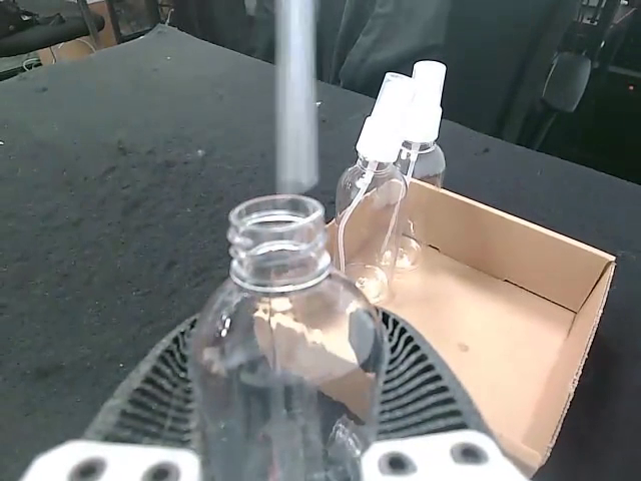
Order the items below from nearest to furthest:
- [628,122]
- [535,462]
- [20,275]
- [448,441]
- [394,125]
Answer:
[448,441], [535,462], [394,125], [20,275], [628,122]

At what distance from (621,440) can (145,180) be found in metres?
0.364

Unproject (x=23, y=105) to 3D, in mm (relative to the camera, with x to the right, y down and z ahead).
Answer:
(-302, -135, 474)

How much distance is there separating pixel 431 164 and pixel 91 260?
0.790ft

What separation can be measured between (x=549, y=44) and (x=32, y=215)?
2.283 ft

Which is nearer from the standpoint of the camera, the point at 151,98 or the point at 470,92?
the point at 151,98

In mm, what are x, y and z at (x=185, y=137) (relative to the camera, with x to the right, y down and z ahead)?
(-119, -91, 422)

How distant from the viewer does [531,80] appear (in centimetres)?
70.1

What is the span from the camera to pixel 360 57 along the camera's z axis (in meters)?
0.615

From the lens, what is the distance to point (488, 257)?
31.7 cm

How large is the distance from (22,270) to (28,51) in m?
1.453

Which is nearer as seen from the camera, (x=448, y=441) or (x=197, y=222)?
(x=448, y=441)

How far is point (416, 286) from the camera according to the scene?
0.313 metres

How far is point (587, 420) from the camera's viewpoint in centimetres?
23.8

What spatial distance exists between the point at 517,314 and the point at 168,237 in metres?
0.246

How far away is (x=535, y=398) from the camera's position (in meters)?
0.253

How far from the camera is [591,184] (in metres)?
0.377

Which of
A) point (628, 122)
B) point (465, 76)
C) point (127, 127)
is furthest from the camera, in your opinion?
point (628, 122)

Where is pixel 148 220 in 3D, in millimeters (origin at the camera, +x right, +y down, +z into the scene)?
(-125, -11, 345)

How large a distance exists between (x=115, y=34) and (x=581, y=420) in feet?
5.907

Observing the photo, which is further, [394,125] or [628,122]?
[628,122]

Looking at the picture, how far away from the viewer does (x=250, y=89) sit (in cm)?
49.0

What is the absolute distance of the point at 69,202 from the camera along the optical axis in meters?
0.362
